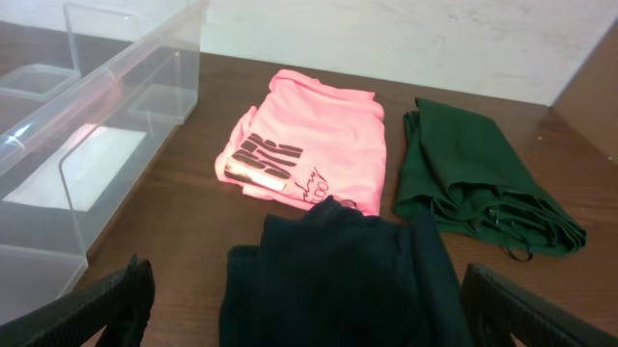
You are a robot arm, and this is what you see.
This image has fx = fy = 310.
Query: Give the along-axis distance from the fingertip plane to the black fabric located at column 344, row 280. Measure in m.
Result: The approach-axis offset between the TCP and the black fabric located at column 344, row 280 is 0.115 meters.
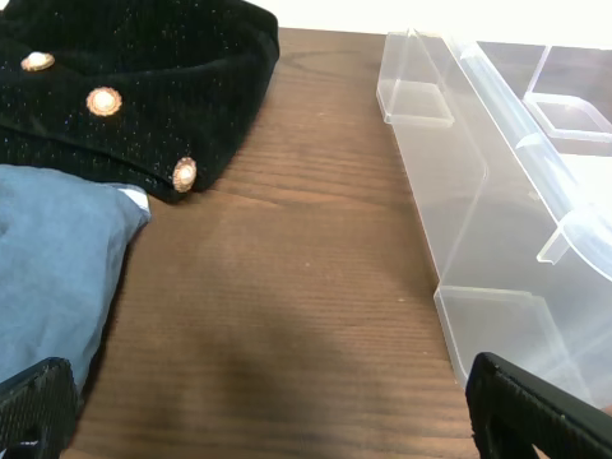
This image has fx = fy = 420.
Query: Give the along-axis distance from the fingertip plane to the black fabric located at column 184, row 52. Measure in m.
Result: The approach-axis offset between the TCP and the black fabric located at column 184, row 52 is 0.327 meters.
